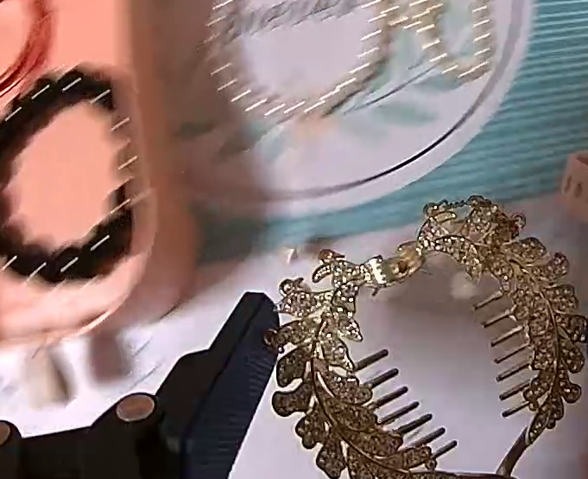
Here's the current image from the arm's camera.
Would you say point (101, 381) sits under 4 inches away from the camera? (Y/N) N.
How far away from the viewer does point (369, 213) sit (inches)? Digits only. 7
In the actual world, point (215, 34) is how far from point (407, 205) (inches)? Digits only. 4
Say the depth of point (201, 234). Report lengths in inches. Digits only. 8
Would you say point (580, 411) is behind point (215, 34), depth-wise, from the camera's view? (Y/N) N.
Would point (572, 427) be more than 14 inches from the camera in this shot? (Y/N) N.
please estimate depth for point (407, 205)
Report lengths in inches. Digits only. 7
